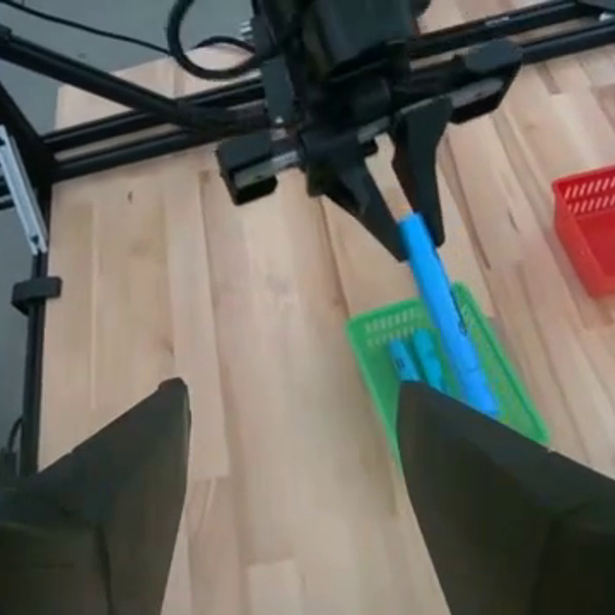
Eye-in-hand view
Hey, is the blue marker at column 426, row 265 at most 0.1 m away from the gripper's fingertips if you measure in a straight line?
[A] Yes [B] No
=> B
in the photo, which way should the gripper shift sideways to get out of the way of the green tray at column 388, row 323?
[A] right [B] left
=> B
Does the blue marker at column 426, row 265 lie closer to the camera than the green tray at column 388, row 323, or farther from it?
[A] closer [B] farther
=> A
